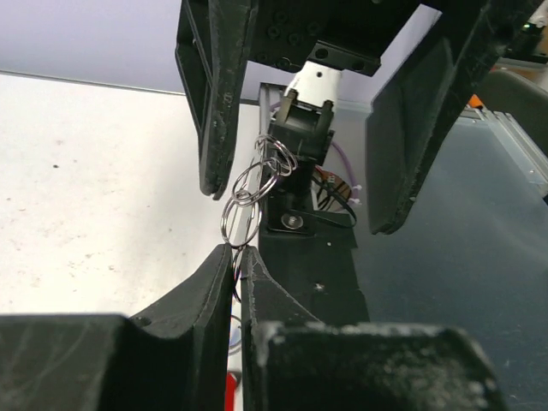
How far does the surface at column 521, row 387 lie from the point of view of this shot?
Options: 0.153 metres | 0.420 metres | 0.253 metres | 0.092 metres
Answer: 0.420 metres
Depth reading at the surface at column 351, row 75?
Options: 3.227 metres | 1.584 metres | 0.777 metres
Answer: 0.777 metres
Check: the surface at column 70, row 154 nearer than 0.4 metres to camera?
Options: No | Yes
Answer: No
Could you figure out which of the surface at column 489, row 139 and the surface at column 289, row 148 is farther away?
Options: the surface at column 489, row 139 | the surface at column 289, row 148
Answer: the surface at column 489, row 139
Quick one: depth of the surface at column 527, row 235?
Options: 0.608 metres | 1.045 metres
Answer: 0.608 metres
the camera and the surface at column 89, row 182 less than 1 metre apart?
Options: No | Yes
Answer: Yes
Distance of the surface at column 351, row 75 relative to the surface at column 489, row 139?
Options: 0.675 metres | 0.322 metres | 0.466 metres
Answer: 0.322 metres
